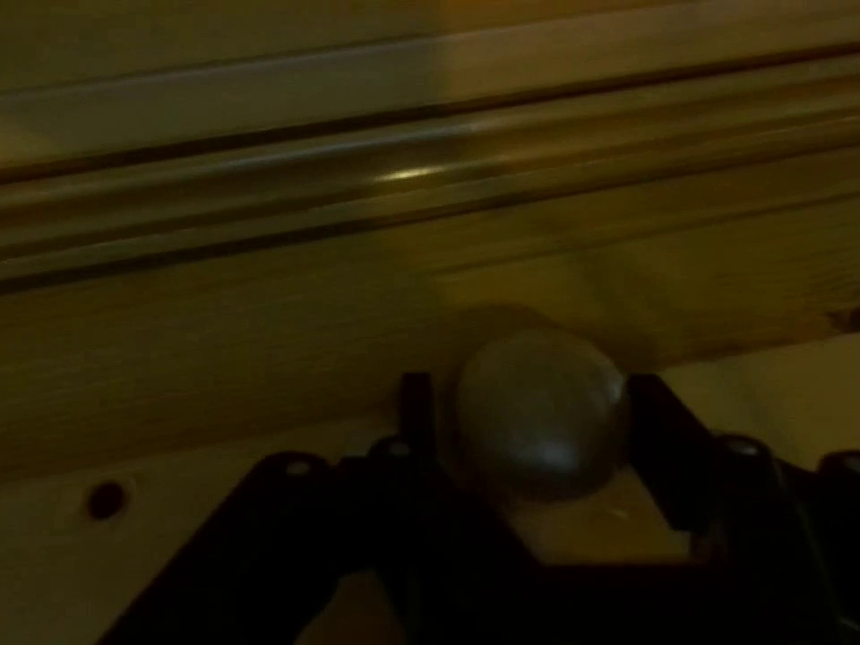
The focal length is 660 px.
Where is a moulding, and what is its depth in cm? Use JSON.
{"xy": [264, 187], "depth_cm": 20.3}
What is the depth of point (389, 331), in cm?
19.3
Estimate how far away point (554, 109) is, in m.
0.21
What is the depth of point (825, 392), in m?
0.18
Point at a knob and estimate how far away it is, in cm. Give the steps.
Position in the image: (543, 417)
Opposite edges: (450, 416), (629, 416)
Size in pixels = 629 - 450 = 179 px
Physical size ≈ 4.3 cm
Depth = focal length · physical size / size in pixels = 660 · 4.3 / 179 = 15.9 cm
